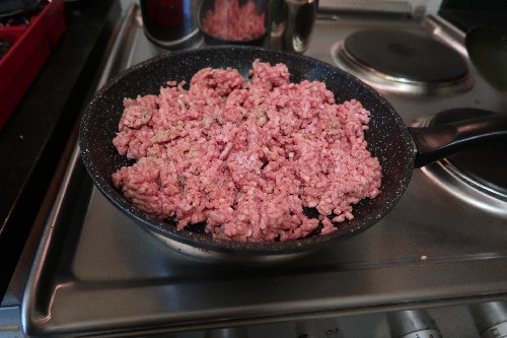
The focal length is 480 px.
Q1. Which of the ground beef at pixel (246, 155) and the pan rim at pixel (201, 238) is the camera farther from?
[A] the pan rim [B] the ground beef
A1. B

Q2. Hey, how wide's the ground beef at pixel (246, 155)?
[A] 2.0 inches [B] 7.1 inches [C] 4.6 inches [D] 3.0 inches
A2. B

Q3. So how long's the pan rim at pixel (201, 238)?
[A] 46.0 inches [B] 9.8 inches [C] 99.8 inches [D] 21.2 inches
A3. B

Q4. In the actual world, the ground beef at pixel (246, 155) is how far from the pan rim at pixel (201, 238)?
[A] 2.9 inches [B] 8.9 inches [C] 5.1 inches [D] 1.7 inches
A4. C

